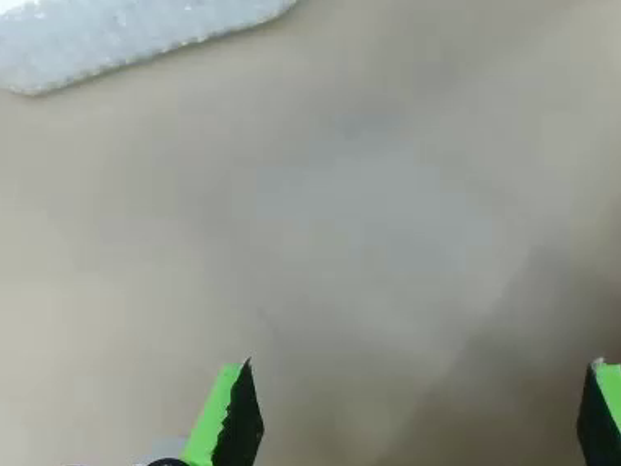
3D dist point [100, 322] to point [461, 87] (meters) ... 0.20
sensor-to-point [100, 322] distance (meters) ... 0.25
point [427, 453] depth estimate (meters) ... 0.24
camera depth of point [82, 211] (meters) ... 0.26
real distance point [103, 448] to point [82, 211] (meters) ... 0.11
